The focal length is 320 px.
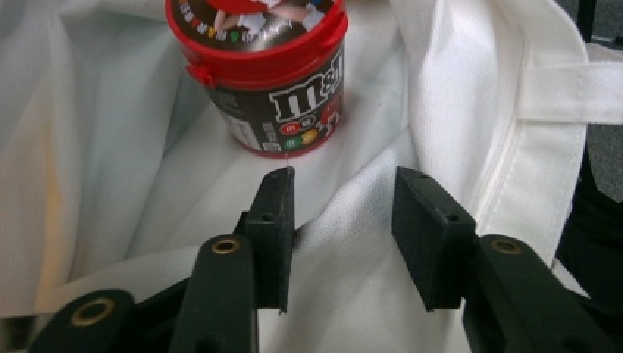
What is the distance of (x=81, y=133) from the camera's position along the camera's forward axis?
12.7 cm

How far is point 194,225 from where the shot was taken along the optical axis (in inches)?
5.92

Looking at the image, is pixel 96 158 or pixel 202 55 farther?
pixel 96 158

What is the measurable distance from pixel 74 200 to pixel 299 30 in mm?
106

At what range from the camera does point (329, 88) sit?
0.433ft

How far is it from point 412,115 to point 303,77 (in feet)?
0.145

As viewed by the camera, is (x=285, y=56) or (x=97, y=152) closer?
(x=285, y=56)

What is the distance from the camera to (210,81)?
11.0 centimetres

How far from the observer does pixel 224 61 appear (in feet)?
0.335

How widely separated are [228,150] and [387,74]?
0.097 metres

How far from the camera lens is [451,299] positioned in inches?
3.04

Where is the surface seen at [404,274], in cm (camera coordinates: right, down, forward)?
(3.3, 3.4, 11.1)

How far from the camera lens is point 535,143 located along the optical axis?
0.453ft

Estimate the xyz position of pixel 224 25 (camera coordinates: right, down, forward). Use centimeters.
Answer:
(-2.8, -4.9, 10.3)

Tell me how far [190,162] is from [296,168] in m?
0.055

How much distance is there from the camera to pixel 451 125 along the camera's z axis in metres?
0.123

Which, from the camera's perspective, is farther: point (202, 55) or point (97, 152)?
point (97, 152)

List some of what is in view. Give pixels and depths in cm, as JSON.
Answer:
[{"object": "candy tub", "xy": [265, 69], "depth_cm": 10.5}]
